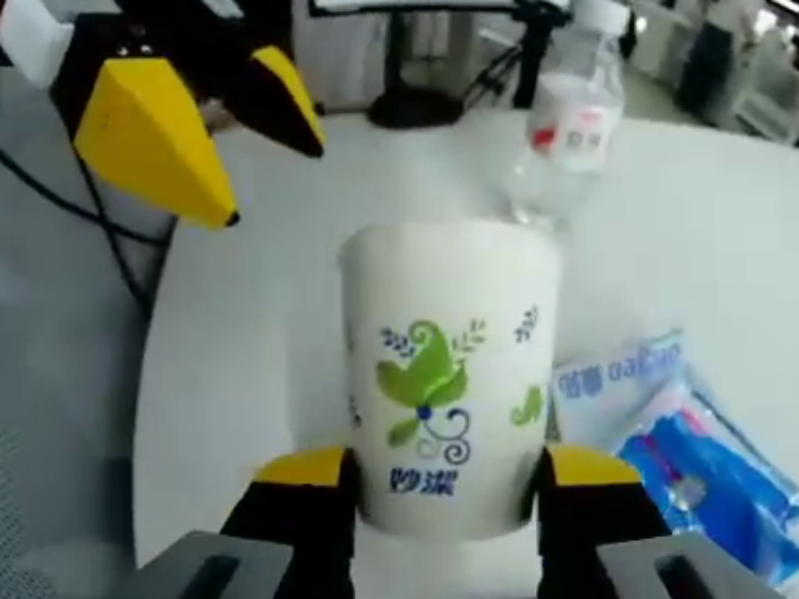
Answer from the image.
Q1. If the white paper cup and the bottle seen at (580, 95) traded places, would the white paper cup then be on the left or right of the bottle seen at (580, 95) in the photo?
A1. right

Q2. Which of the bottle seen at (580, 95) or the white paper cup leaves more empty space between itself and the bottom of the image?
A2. the bottle

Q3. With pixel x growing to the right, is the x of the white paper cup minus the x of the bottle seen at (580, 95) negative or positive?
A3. negative

